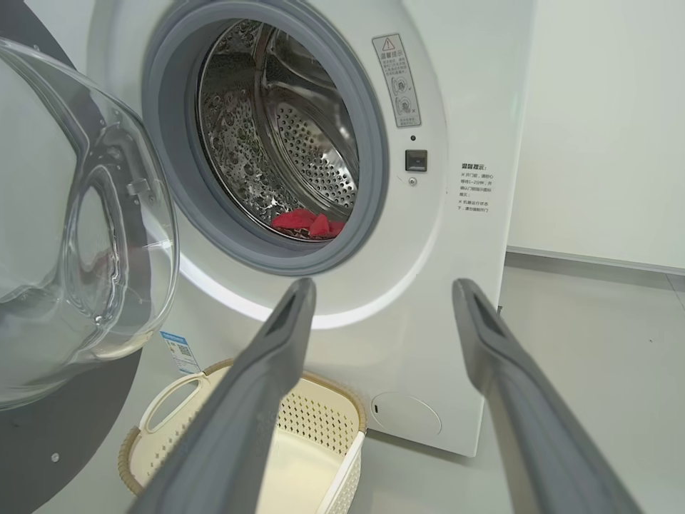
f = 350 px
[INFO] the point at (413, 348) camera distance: 0.416 meters
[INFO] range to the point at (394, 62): 0.305 meters
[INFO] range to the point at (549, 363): 0.641 meters
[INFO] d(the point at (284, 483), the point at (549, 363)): 0.531 meters
